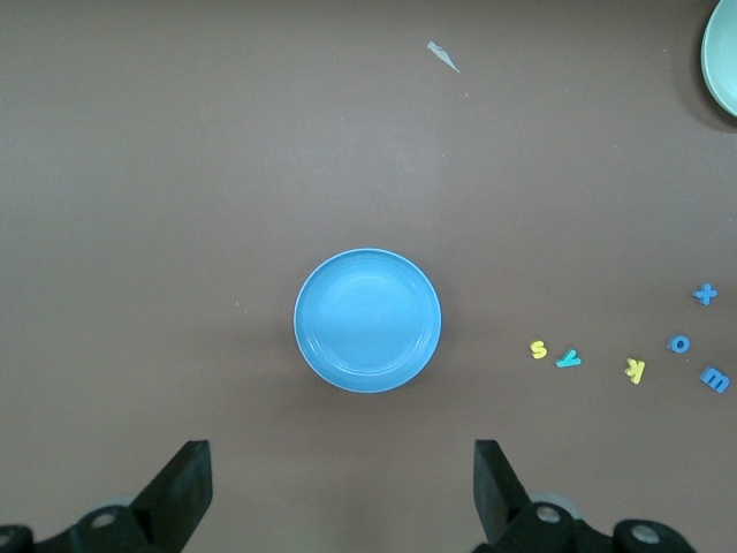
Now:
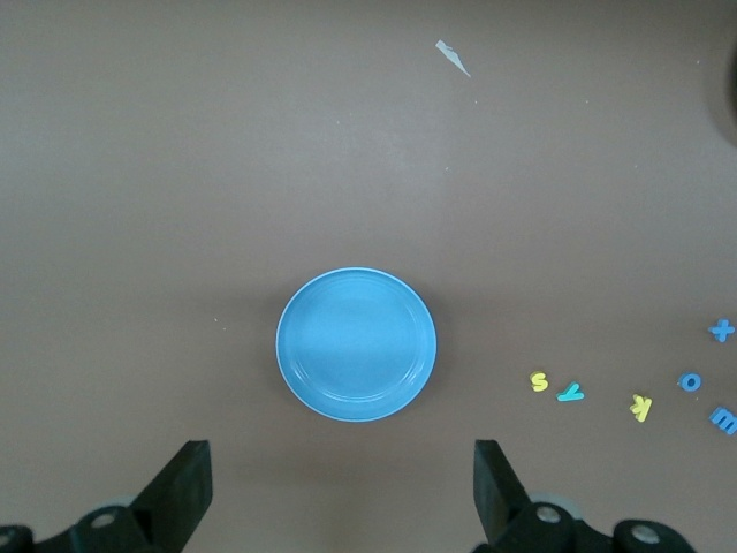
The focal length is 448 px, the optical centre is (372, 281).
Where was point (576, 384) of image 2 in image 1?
[573, 350]
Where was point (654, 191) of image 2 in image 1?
[634, 168]
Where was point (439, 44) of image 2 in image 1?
[430, 45]
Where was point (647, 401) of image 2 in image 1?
[641, 364]
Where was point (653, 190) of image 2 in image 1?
[632, 167]
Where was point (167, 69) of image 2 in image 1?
[188, 78]
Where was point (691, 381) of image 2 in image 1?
[680, 343]
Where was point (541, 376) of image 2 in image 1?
[540, 344]
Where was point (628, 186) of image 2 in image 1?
[609, 164]
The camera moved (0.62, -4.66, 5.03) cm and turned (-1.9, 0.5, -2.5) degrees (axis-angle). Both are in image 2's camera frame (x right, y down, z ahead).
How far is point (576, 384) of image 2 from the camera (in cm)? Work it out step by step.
Match in image 1: (573, 350)
Lens distortion: small
Corrected for the turn = (573, 350) rotated by (1.9, -0.5, 2.5) degrees = (565, 343)
Shift in y = 343 - 384 = -41 px
Pixels from centre = 343 - 281 = 62 px
Depth = (focal length * move down - pixels from centre * move ahead) / shift = (448 * (-4.66) - 62 * 5.03) / (-41) = (-2087.68 - 311.86) / (-41) = -2399.54 / (-41) = 58.5 cm
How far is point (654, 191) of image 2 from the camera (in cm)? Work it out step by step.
Match in image 1: (634, 168)
Lens distortion: small
Corrected for the turn = (634, 168) rotated by (1.9, -0.5, 2.5) degrees = (636, 164)
Shift in y = 164 - 191 = -27 px
Pixels from centre = 164 - 281 = -117 px
Depth = (focal length * move down - pixels from centre * move ahead) / shift = (448 * (-4.66) - (-117) * 5.03) / (-27) = (-2087.68 - (-588.51)) / (-27) = -1499.17 / (-27) = 55.5 cm
